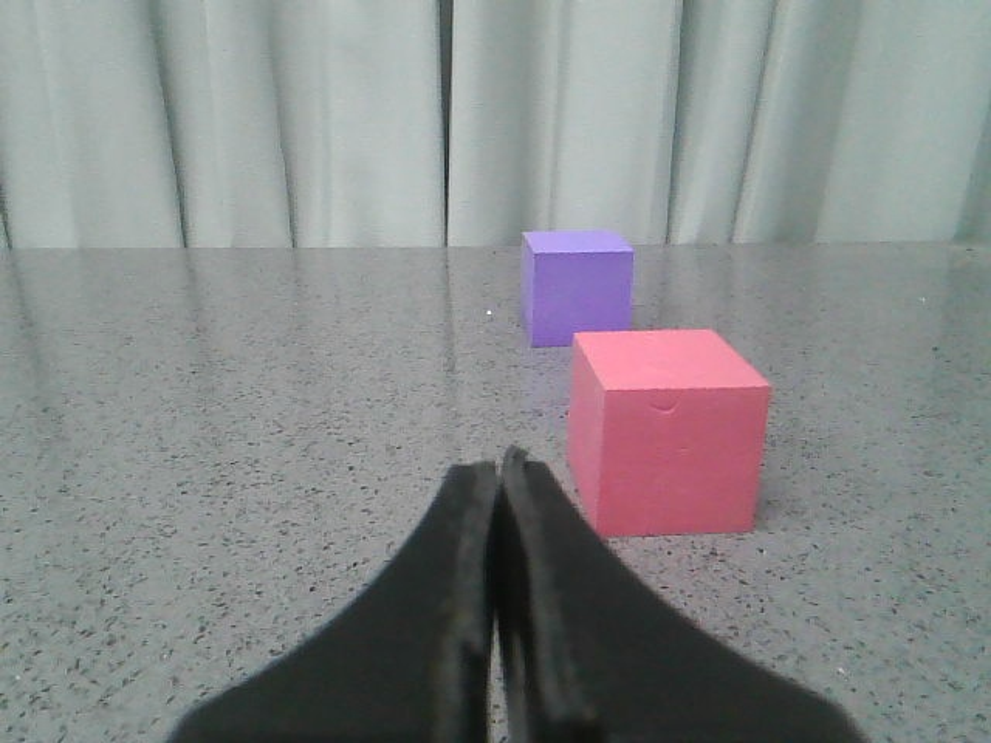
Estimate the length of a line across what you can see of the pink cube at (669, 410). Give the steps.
Real size ≈ 8.2 cm
Opposite edges: (669, 330), (669, 533)
Size in pixels = 533 − 330 = 203 px
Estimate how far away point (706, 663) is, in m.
0.07
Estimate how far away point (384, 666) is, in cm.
6.6
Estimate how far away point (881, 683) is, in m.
0.22
